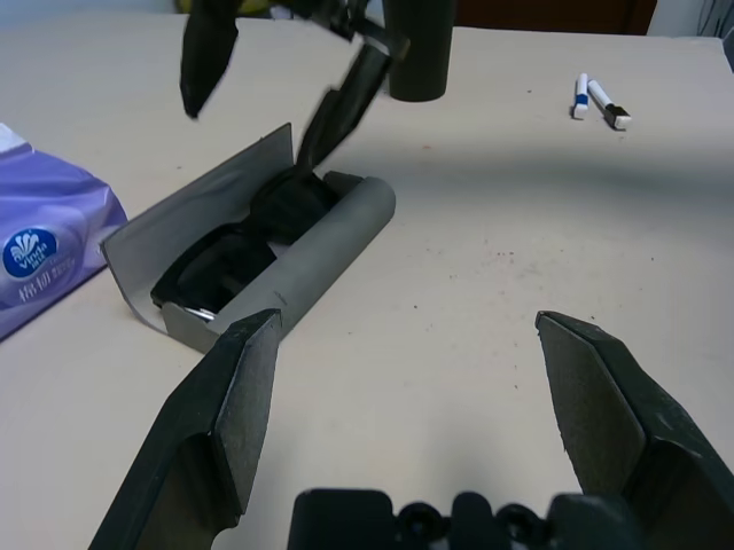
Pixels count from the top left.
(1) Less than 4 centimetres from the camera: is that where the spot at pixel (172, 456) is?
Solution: nope
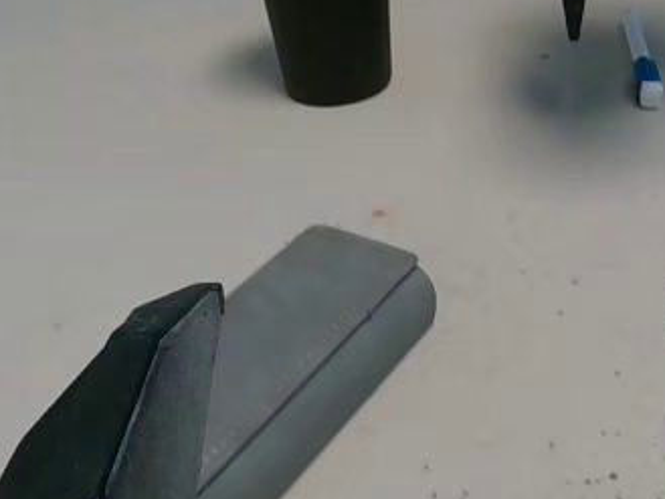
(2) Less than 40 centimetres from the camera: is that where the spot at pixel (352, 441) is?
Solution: yep
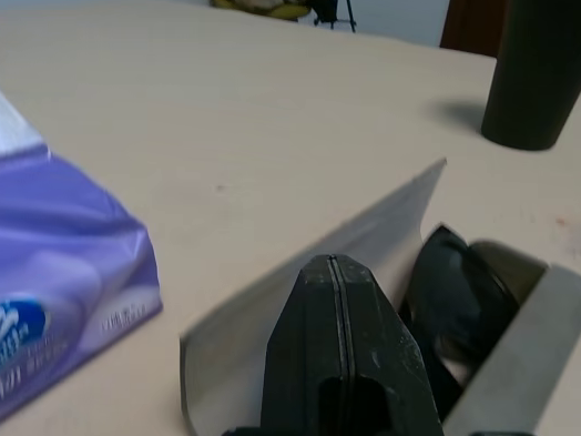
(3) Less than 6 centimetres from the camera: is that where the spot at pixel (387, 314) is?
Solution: nope
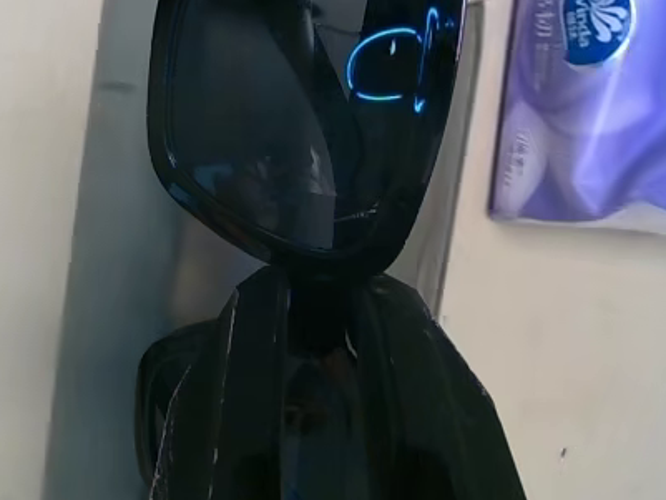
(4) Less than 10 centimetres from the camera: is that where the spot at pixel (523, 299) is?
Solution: nope
